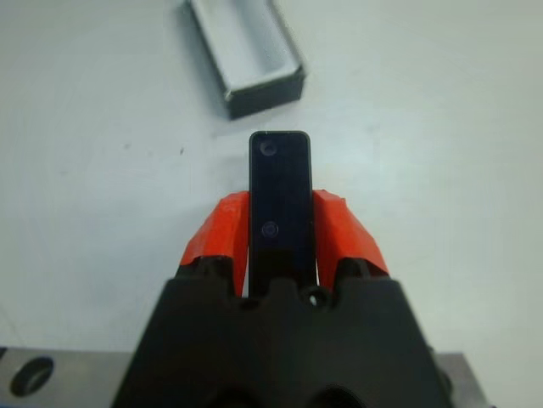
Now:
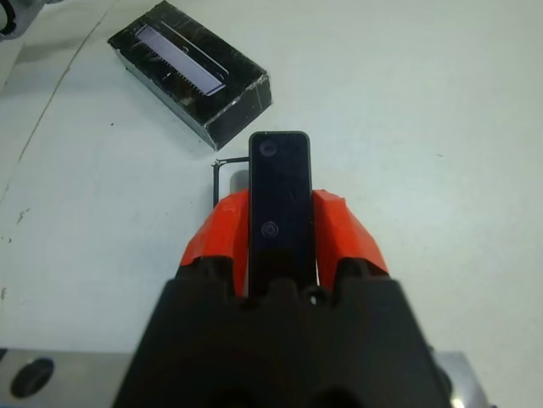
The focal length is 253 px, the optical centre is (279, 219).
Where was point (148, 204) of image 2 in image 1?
[117, 35]
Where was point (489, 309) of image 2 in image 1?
[411, 46]
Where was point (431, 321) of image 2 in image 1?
[375, 61]
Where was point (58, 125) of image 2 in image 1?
out of view
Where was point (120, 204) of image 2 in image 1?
[90, 42]
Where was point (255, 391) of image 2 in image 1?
on the gripper
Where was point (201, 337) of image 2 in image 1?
on the gripper
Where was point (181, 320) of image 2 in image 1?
on the gripper
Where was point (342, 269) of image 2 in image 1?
on the gripper
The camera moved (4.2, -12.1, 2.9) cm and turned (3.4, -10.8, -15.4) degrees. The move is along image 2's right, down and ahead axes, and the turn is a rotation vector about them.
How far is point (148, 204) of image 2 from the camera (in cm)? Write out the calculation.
Same point in image 1: (117, 35)
Lens distortion: small
Corrected for the turn = (117, 35) rotated by (-3.4, 10.8, 15.4) degrees = (227, 44)
Shift in y = 44 - 204 = -160 px
Pixels from centre = 44 - 219 = -175 px
Depth = (focal length * move down - pixels from centre * move ahead) / shift = (253 * (-12.1) - (-175) * 2.9) / (-160) = (-3061.3 - (-507.5)) / (-160) = -2553.8 / (-160) = 16.0 cm
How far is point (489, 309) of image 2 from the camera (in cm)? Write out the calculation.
Same point in image 1: (411, 46)
Lens distortion: small
Corrected for the turn = (411, 46) rotated by (-3.4, 10.8, 15.4) degrees = (519, 96)
Shift in y = 96 - 309 = -213 px
Pixels from centre = 96 - 219 = -123 px
Depth = (focal length * move down - pixels from centre * move ahead) / shift = (253 * (-12.1) - (-123) * 2.9) / (-213) = (-3061.3 - (-356.7)) / (-213) = -2704.6 / (-213) = 12.7 cm
